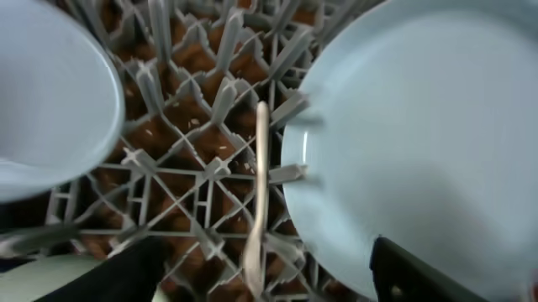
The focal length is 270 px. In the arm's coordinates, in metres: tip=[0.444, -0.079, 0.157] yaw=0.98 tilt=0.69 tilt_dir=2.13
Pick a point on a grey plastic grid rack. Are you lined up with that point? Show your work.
Grey plastic grid rack: at (210, 55)
Going straight down, the gripper lands at: (211, 221)
Error right in the image ≈ -0.007 m
Error up in the image ≈ 0.154 m
Image right, in the arm's axes = (cos(yaw), sin(yaw)) = (cos(0.98), sin(0.98)) = (0.557, 0.830)
Image up, in the arm's axes = (-sin(yaw), cos(yaw)) = (-0.830, 0.557)
Move = error right × image right + error up × image up = -0.007 × (0.557, 0.830) + 0.154 × (-0.830, 0.557) = (-0.132, 0.080) m
Target = tip + move = (0.444, -0.079) + (-0.132, 0.080) = (0.312, 0.001) m
Length of the move = √((-0.132)² + 0.080²) = 0.154 m
Lined up (within 0.02 m)? 0.154 ≥ 0.02, so no
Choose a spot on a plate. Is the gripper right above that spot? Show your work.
Plate: at (412, 137)
Going straight down, the gripper lands at: (211, 221)
Error right in the image ≈ 0.112 m
Error up in the image ≈ 0.059 m
Image right, in the arm's axes = (cos(yaw), sin(yaw)) = (cos(0.98), sin(0.98)) = (0.557, 0.830)
Image up, in the arm's axes = (-sin(yaw), cos(yaw)) = (-0.830, 0.557)
Move = error right × image right + error up × image up = 0.112 × (0.557, 0.830) + 0.059 × (-0.830, 0.557) = (0.013, 0.126) m
Target = tip + move = (0.444, -0.079) + (0.013, 0.126) = (0.457, 0.047) m
Length of the move = √(0.013² + 0.126²) = 0.127 m
Lined up (within 0.02 m)? 0.127 ≥ 0.02, so no
